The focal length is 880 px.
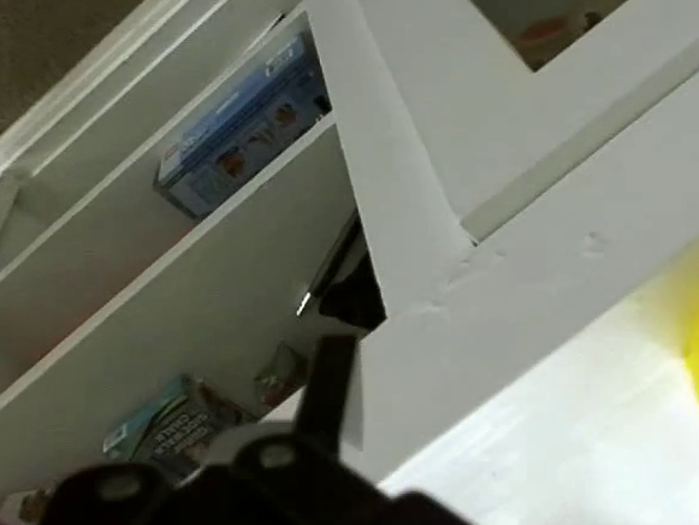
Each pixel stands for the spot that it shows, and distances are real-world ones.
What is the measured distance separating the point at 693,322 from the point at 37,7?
112.8cm

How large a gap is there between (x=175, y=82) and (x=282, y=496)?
1.089 meters

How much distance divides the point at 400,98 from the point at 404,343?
0.222 meters

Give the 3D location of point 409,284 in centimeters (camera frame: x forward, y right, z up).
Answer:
(34.4, 2.4, -0.9)

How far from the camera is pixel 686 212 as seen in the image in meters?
0.227

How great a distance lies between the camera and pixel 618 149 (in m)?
0.262

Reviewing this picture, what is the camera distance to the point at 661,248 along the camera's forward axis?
0.226 meters

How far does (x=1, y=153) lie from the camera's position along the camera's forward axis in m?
1.233

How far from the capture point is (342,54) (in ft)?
1.906

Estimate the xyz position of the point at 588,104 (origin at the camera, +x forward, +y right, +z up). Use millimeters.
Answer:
(324, 90, 60)

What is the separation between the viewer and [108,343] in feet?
2.220

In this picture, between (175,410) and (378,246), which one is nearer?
(378,246)

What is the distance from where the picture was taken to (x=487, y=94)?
0.385 meters

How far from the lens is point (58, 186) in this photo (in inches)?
47.36

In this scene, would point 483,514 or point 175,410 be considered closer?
point 483,514

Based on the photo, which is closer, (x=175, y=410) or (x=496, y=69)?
(x=496, y=69)

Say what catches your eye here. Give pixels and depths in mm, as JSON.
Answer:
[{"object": "white counter", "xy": [528, 479], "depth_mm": 260}]

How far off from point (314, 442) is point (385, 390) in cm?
15.0
